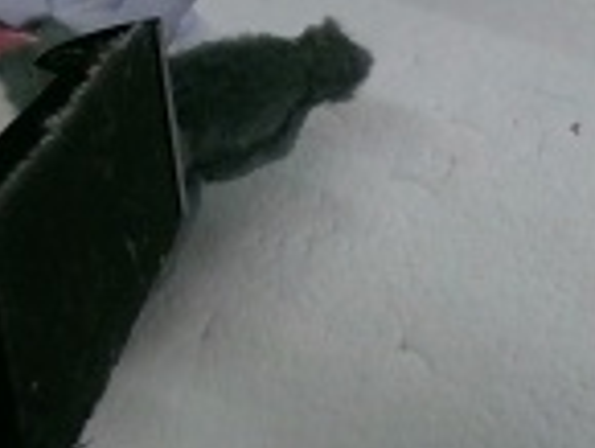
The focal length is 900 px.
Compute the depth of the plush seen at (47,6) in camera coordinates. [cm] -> approx. 16.7 cm
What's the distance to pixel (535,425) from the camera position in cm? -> approx. 15.9 cm
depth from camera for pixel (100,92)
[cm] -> approx. 9.0 cm
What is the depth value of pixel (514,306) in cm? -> approx. 17.2 cm
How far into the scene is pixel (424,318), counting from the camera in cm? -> approx. 17.3 cm
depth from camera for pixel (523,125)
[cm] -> approx. 19.5 cm
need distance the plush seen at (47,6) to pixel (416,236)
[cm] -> approx. 8.3 cm
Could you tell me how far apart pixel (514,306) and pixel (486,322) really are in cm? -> approx. 0.7 cm
